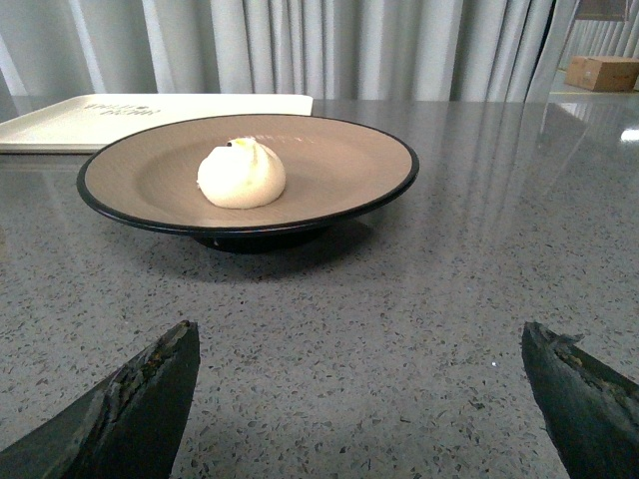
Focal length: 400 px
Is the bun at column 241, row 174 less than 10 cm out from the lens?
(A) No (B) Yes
A
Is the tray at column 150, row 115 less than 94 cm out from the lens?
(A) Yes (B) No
A
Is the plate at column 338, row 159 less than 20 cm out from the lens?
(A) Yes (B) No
B
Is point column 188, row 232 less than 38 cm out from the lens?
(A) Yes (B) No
A
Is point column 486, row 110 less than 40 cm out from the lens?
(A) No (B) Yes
A
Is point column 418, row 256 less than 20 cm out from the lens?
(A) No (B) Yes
A
